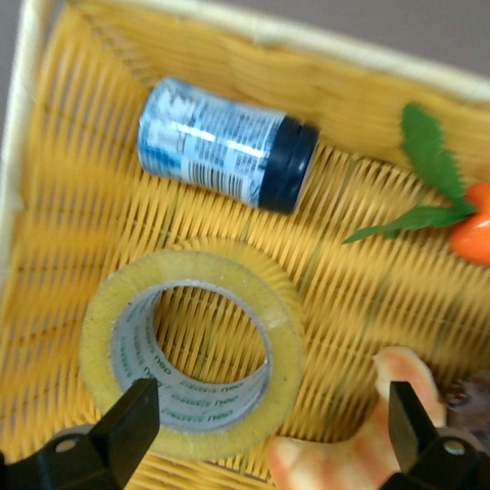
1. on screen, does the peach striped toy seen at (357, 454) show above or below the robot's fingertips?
Below.
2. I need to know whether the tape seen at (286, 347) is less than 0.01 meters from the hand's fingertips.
No.
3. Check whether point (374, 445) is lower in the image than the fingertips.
Yes.
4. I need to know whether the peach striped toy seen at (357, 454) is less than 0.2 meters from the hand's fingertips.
Yes.
